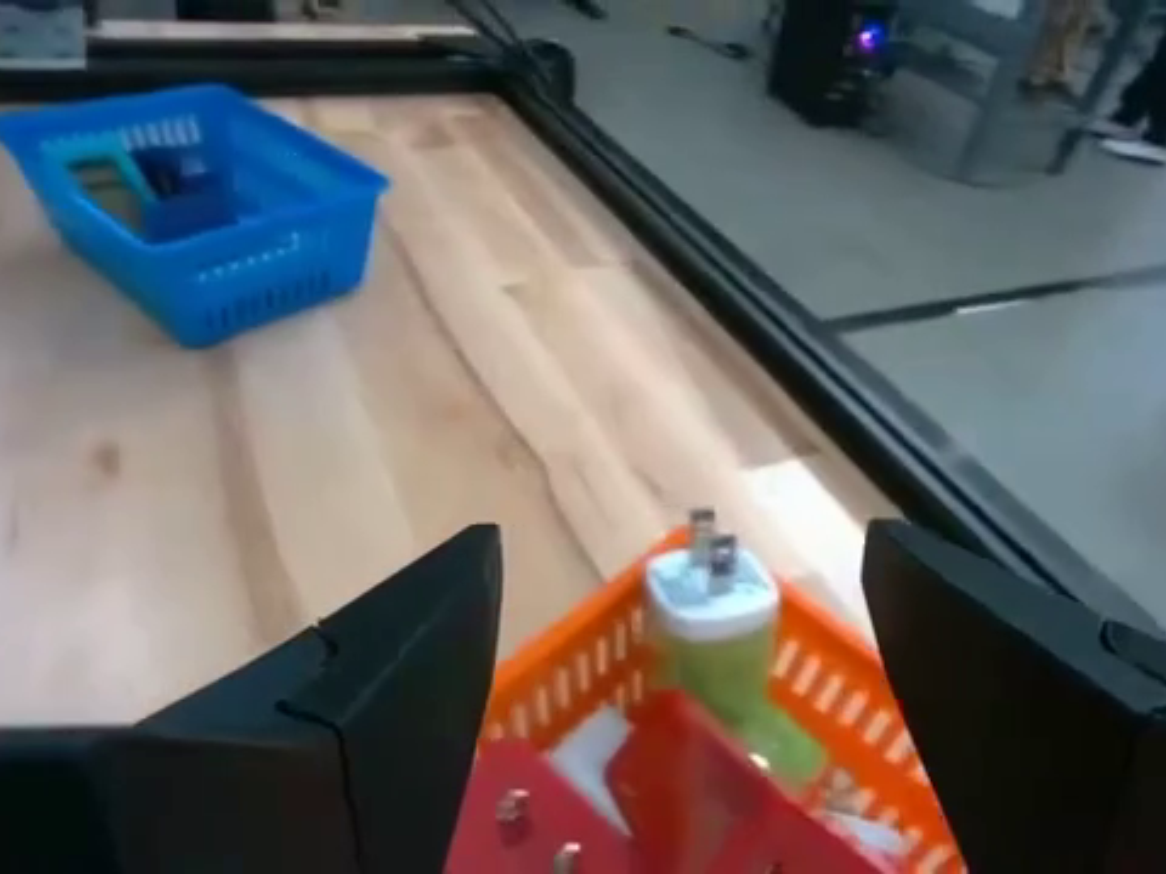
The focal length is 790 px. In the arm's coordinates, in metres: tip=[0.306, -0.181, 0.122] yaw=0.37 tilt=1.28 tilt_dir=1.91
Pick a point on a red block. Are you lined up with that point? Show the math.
Red block: pixel (669, 775)
Where the gripper would land if it went straight down: (643, 833)
Error right in the image ~ 0.006 m
Error up in the image ~ 0.012 m
Image right, in the arm's axes = (cos(yaw), sin(yaw)) = (cos(0.37), sin(0.37)) = (0.932, 0.362)
Image up, in the arm's axes = (-sin(yaw), cos(yaw)) = (-0.362, 0.932)
Move = error right * image right + error up * image up = 0.006 * (0.932, 0.362) + 0.012 * (-0.362, 0.932) = (0.001, 0.013) m
Target = tip + move = (0.306, -0.181) + (0.001, 0.013) = (0.307, -0.168) m
Length of the move = sqrt(0.001**2 + 0.013**2) = 0.013 m
Lined up (within 0.02 m)? 0.013 < 0.02, so yes
